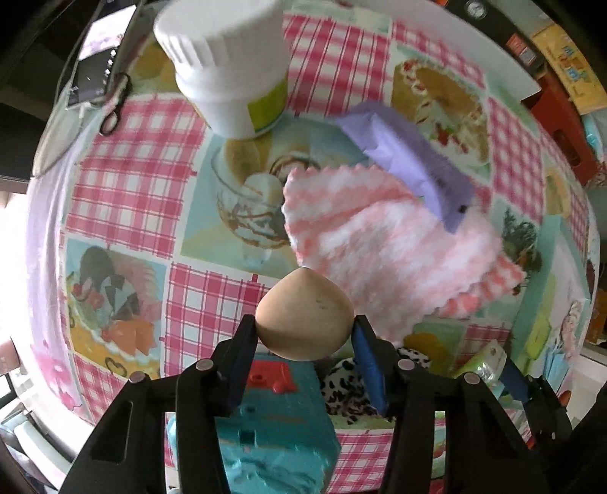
Am I right that the tan teardrop-shaped sponge is wider than 0.1 m?
A) No
B) Yes
A
Say which is nearer to the lens: the teal toy box or the pink-and-white fluffy cloth.
A) the teal toy box
B) the pink-and-white fluffy cloth
A
